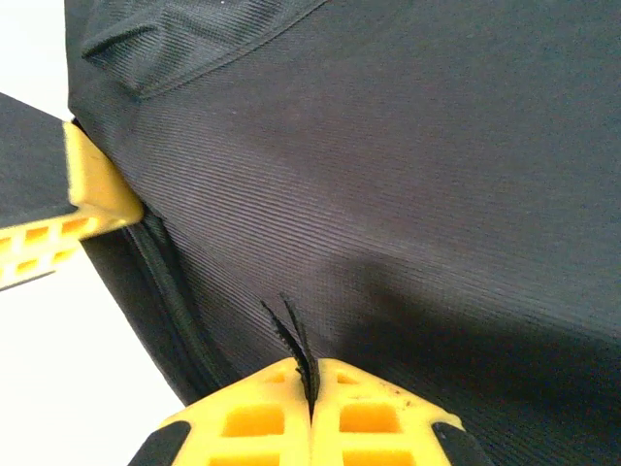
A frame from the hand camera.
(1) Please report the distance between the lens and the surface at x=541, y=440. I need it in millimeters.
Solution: Somewhere near 97mm.
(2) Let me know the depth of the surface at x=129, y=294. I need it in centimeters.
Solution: 14.5cm, roughly.
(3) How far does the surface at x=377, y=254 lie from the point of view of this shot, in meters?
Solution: It's about 0.112m away.
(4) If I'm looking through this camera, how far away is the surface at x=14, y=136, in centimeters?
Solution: 11.5cm or so.
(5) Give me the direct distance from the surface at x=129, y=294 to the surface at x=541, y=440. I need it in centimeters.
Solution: Roughly 14.1cm in a straight line.
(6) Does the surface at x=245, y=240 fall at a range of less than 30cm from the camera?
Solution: yes
